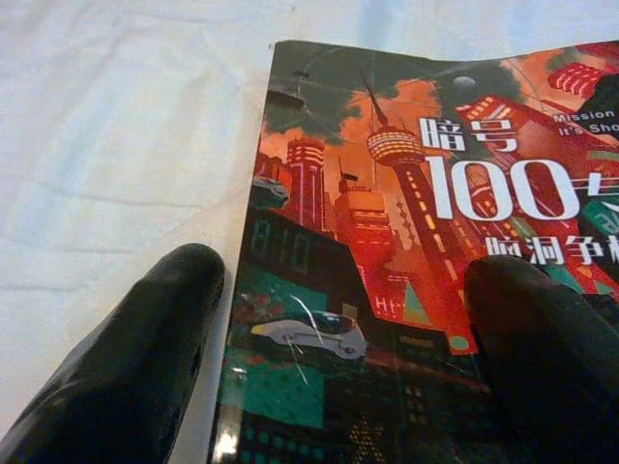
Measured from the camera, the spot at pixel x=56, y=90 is 14.9 cm away.
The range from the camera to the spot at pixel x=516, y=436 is 8.0 cm.
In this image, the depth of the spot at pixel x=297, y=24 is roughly 17.4 cm.
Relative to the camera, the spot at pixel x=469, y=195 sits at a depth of 11.7 cm.
